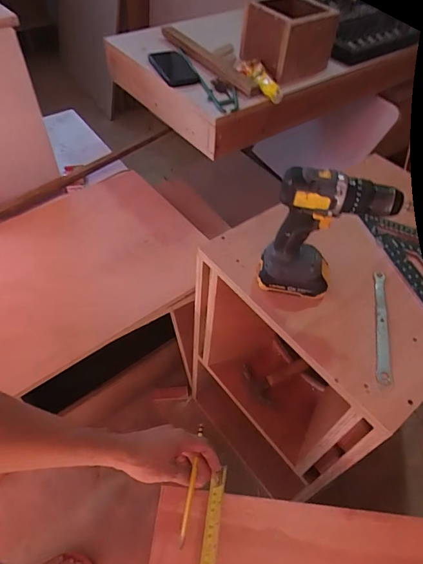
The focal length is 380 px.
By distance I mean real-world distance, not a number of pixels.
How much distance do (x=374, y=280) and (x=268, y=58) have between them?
0.627 metres

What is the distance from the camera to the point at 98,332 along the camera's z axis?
796mm

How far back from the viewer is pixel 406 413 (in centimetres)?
54.2

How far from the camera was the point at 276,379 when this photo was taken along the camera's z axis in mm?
931

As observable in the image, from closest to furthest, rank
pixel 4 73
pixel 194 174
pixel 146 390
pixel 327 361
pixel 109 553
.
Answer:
pixel 327 361, pixel 4 73, pixel 109 553, pixel 146 390, pixel 194 174

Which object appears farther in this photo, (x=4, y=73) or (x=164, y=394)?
(x=164, y=394)

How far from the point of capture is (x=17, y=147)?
3.122 ft

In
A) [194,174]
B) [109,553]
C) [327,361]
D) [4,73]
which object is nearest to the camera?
[327,361]

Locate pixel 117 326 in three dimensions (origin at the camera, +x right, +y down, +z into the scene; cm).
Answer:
(-19.8, 9.4, 80.2)

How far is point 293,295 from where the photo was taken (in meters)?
0.645

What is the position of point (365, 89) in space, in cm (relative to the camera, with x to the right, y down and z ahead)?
(45.4, -56.8, 113.2)

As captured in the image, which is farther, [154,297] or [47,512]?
[47,512]

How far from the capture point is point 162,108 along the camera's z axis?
3.216ft

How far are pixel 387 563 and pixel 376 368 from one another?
0.257 metres

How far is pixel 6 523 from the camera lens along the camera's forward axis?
102.2cm

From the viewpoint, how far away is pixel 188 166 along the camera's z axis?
4.422 feet

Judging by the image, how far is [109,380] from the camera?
109.9 centimetres

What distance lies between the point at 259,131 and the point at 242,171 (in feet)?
1.541

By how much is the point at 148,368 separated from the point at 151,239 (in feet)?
1.377

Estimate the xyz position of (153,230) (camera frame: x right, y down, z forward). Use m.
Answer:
(-0.146, -0.130, 0.971)

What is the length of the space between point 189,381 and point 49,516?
51.9cm

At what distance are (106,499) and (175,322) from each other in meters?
0.525

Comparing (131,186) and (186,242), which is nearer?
(186,242)
